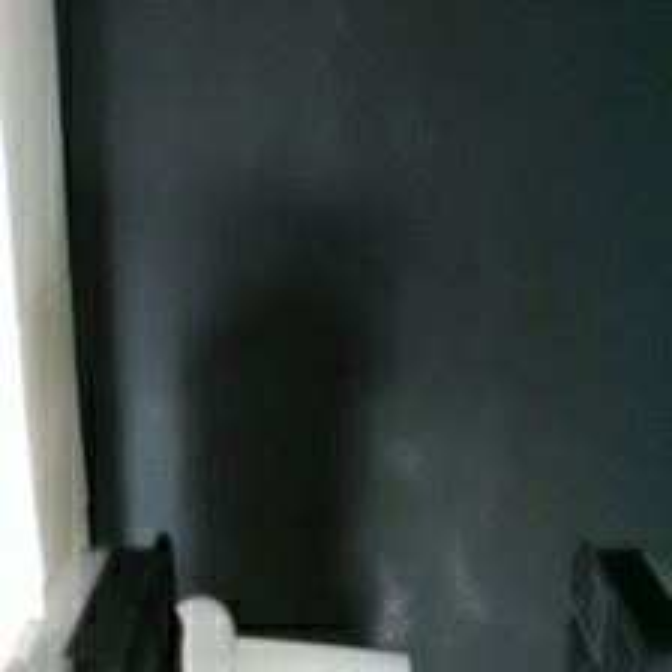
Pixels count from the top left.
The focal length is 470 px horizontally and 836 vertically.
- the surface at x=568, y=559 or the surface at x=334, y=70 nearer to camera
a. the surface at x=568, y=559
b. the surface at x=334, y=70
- b
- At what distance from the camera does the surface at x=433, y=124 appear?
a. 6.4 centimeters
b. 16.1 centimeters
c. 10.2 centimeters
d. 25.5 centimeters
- b
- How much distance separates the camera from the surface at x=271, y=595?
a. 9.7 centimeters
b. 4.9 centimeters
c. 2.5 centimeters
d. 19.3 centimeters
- d
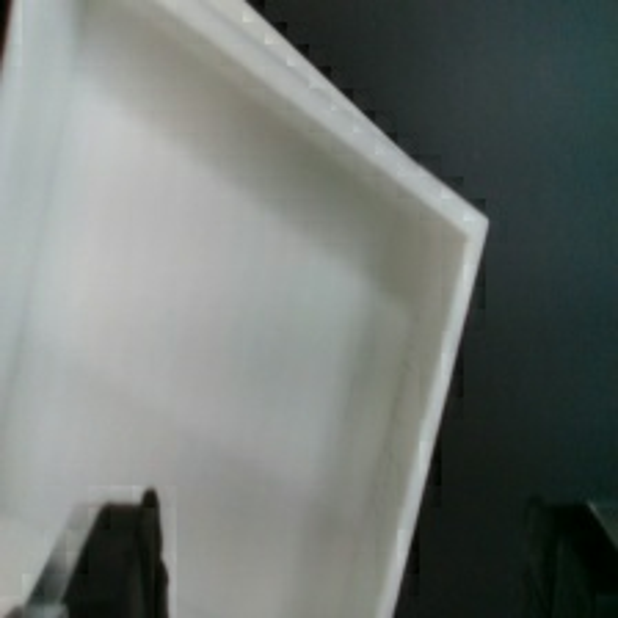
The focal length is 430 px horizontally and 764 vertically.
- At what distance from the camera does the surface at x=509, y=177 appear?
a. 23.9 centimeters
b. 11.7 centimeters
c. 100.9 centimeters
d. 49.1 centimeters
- a
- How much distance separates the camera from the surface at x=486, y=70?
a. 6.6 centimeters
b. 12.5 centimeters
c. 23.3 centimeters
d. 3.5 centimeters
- c
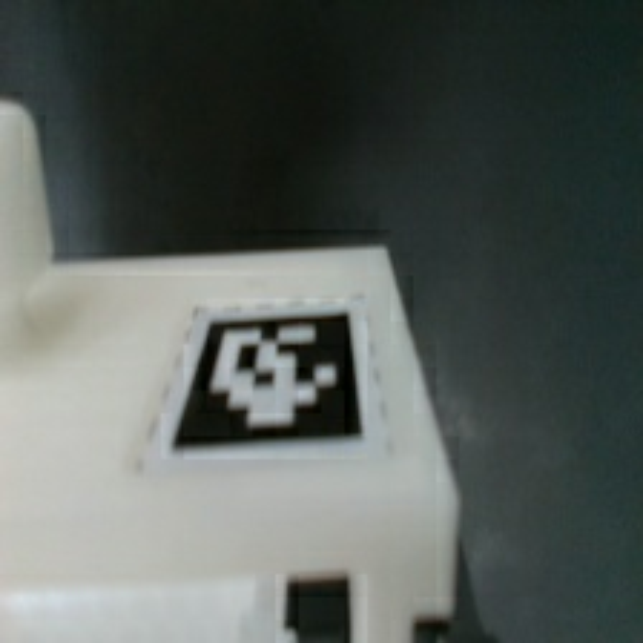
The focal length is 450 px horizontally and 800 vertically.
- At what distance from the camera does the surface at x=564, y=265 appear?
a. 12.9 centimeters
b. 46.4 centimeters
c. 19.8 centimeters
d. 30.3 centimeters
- a
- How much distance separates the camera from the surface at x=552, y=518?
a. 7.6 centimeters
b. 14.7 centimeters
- b
